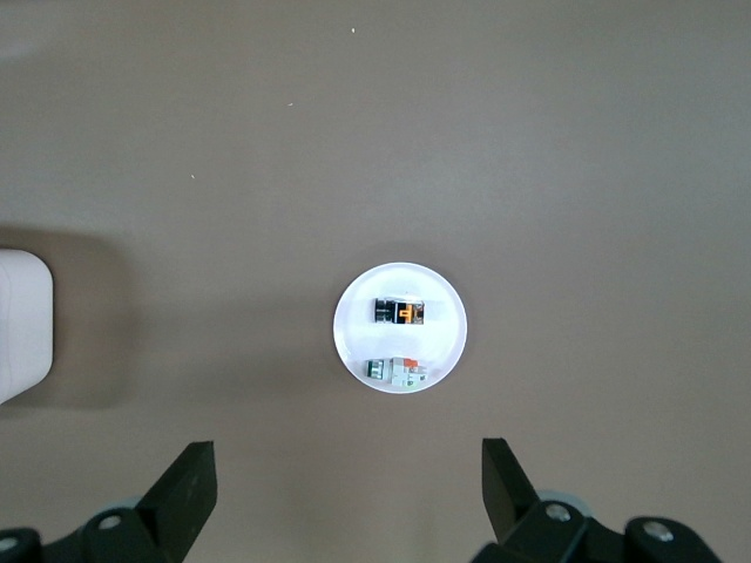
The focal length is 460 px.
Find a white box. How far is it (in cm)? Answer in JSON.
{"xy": [18, 323], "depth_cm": 55.2}
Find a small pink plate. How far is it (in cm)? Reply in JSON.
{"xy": [440, 334], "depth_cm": 64.3}
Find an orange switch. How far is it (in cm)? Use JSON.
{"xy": [399, 310], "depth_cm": 61.8}
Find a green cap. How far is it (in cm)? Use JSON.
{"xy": [393, 371], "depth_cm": 63.0}
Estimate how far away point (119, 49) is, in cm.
61.1
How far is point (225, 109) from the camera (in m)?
0.618
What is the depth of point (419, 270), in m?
0.632
